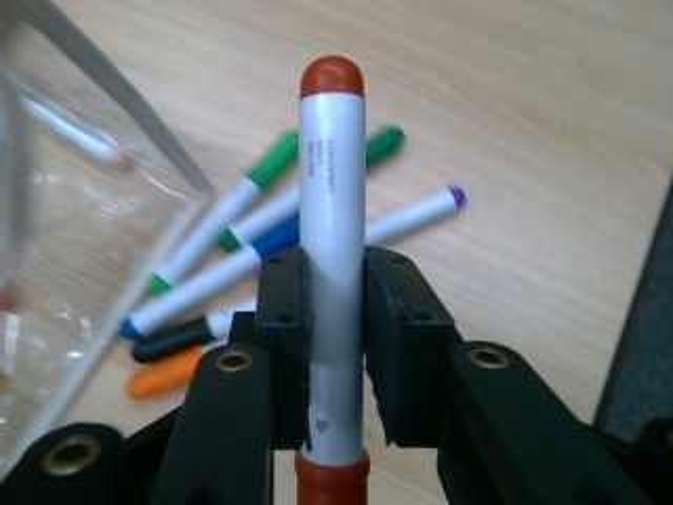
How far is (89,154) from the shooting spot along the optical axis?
0.968 ft

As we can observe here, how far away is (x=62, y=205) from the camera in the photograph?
0.927 feet

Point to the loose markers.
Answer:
(270, 243)

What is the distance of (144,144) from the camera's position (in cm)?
30.0

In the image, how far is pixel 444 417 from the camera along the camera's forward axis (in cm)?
7.8

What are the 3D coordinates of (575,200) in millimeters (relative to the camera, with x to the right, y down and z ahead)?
(148, -32, 300)

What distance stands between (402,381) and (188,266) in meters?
0.209

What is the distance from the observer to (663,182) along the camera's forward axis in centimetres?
30.7

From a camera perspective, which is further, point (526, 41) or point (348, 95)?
point (526, 41)

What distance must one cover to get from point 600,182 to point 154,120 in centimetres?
27.1

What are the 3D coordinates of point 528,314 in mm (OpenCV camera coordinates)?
(110, 36, 274)

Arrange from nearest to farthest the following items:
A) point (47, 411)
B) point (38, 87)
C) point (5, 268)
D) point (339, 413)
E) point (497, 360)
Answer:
1. point (497, 360)
2. point (339, 413)
3. point (47, 411)
4. point (5, 268)
5. point (38, 87)

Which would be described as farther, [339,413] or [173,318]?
[173,318]

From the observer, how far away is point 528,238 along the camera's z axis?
0.290 m

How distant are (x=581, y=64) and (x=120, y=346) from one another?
36.0cm

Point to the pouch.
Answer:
[59,41]

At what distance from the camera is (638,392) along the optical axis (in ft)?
2.854

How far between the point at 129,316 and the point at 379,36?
0.855 ft

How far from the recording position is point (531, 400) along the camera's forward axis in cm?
6.5
